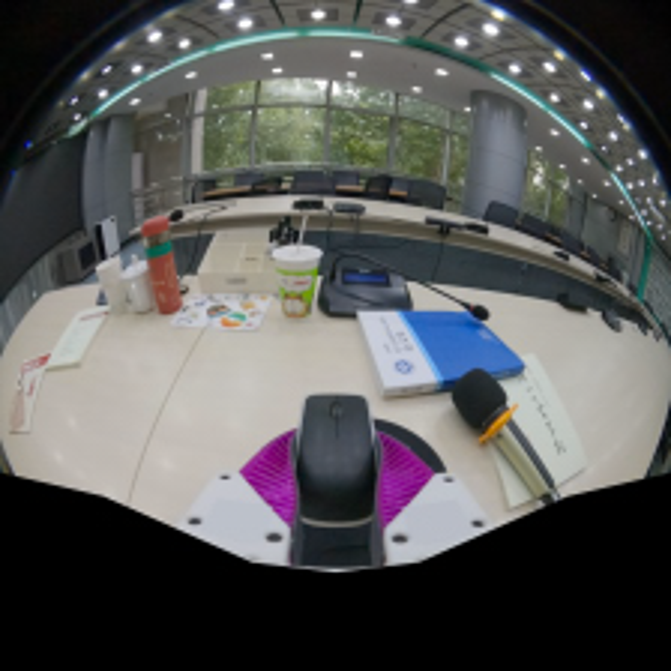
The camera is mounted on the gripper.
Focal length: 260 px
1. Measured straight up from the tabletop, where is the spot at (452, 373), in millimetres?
28 millimeters
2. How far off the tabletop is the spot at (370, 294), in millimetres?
35 millimeters
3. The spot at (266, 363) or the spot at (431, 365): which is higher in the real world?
The spot at (431, 365)
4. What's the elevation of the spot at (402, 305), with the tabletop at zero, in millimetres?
19 millimeters
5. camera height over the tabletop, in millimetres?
294 millimeters
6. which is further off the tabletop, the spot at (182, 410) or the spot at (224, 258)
The spot at (224, 258)
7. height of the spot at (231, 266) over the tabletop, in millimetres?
61 millimeters
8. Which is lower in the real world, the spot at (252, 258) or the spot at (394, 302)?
The spot at (394, 302)
